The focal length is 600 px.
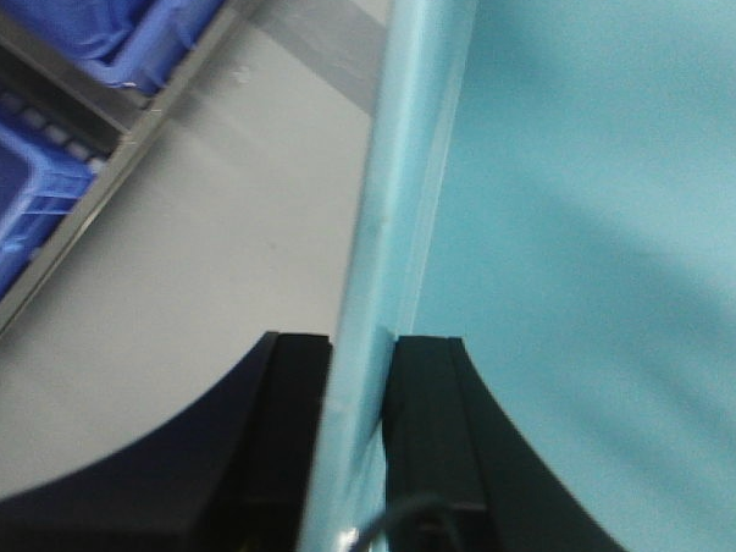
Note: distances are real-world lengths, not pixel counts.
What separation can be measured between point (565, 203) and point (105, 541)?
0.150m

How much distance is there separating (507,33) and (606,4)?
2.7cm

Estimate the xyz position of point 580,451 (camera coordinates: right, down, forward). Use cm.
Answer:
(6.4, 5.3, 18.7)

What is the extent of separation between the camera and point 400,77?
0.097 m

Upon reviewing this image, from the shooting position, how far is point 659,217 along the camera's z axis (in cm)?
17.0

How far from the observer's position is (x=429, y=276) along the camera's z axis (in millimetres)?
184

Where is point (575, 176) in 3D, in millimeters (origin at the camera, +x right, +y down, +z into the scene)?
(59, -28, 172)

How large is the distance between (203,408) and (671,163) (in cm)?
14.3

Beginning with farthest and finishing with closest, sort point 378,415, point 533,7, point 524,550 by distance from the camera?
point 533,7
point 378,415
point 524,550

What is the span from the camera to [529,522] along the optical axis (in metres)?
0.068

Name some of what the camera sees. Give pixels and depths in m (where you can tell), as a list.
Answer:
- steel rack [98,189]
- light blue bin [586,226]: 0.174 m

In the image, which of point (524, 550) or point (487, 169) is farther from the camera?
point (487, 169)

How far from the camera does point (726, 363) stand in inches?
7.10

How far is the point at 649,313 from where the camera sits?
0.178 m

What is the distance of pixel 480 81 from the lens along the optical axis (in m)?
0.168

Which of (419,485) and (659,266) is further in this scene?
(659,266)

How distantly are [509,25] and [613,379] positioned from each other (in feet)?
0.348

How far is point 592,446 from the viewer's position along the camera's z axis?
187mm
